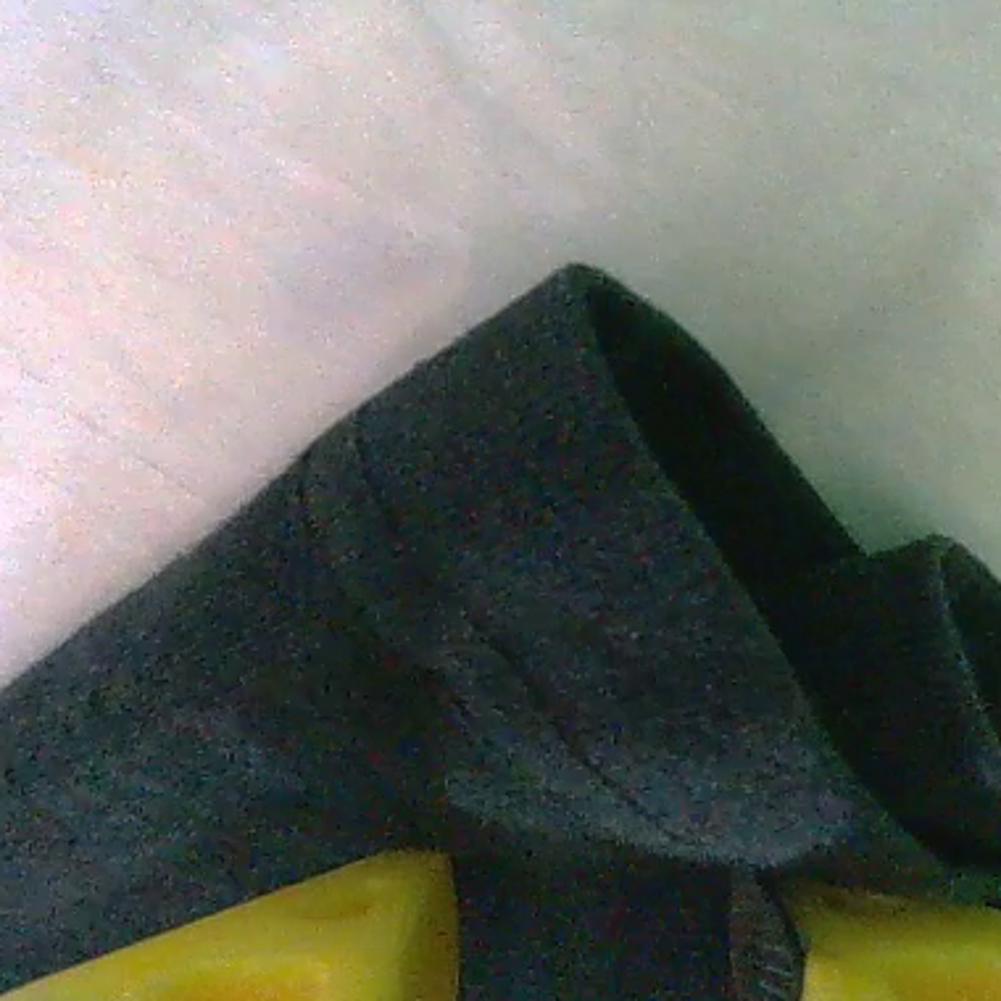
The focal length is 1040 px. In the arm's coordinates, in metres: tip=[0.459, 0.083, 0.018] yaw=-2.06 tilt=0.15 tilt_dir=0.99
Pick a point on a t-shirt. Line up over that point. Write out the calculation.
T-shirt: at (543, 641)
Where the gripper would land: (599, 899)
Gap right in the image ≈ -0.002 m
Gap up in the image ≈ 0.035 m
Image right, in the arm's axes = (cos(yaw), sin(yaw)) = (cos(-2.06), sin(-2.06)) = (-0.470, -0.883)
Image up, in the arm's axes = (-sin(yaw), cos(yaw)) = (0.883, -0.470)
Move = gap right × image right + gap up × image up = -0.002 × (-0.470, -0.883) + 0.035 × (0.883, -0.470) = (0.032, -0.015) m
Target = tip + move = (0.459, 0.083) + (0.032, -0.015) = (0.491, 0.068) m
Length of the move = √(0.032² + (-0.015)²) = 0.035 m
Already lined up (within 0.02 m)? 0.035 ≥ 0.02, so no
